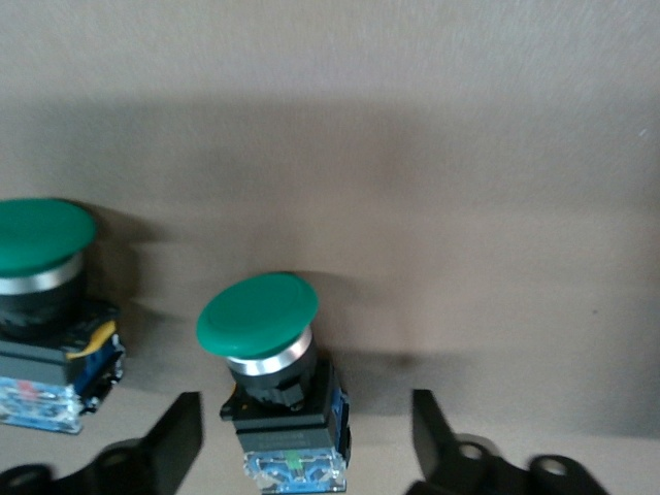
The side-to-side move that centers the gripper on the green-capped button at 262,314 is 1.1 centimetres left.
